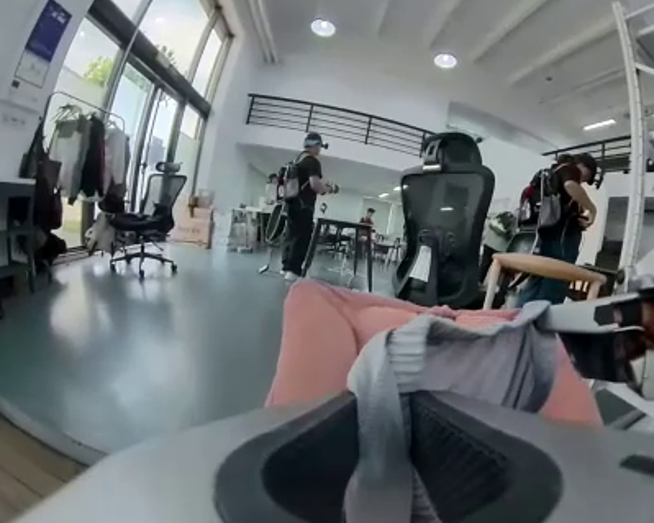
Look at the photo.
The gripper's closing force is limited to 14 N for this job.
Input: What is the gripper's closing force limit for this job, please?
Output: 14 N
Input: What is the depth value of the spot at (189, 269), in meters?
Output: 2.71 m
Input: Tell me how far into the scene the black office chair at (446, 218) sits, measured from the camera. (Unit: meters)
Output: 1.00 m
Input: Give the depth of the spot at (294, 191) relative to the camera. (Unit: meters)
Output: 2.62 m
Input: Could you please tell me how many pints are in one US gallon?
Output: 8 US pints
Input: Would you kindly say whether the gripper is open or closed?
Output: The gripper's jaws can't be made out clearly enough to say whether it is open or closed.
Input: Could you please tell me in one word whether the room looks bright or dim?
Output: Bright
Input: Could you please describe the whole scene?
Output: This is a wide-angle view of a spacious white room with tall windows, a smooth grey floor and an upper level with a dark railing. Pink and grey fabric fills the foreground, with black office chairs and a rack of clothes further back. A few people are in the room, including two standing with backpacks and headgear.
